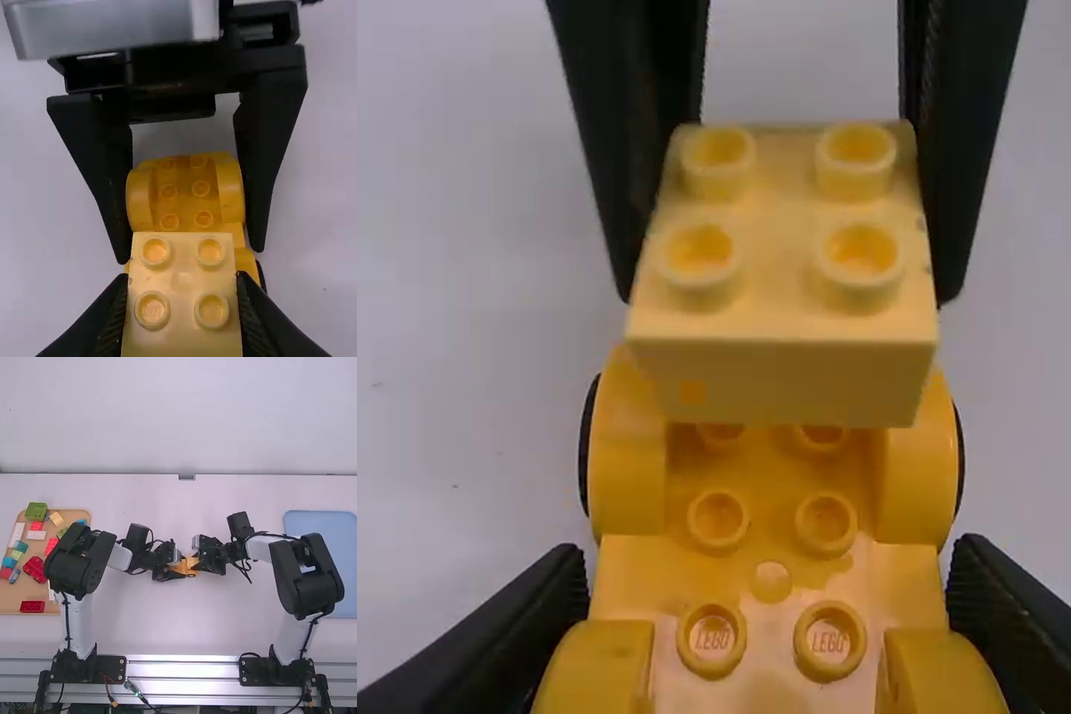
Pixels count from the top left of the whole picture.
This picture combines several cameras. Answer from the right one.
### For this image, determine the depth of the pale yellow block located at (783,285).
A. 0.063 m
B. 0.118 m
A

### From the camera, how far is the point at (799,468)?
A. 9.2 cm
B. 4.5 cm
A

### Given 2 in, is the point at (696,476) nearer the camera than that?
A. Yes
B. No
B

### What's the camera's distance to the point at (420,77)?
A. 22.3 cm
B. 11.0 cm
A

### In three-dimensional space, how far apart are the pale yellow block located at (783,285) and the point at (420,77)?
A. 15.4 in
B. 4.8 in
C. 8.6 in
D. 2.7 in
C

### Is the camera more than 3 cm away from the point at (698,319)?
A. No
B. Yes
B

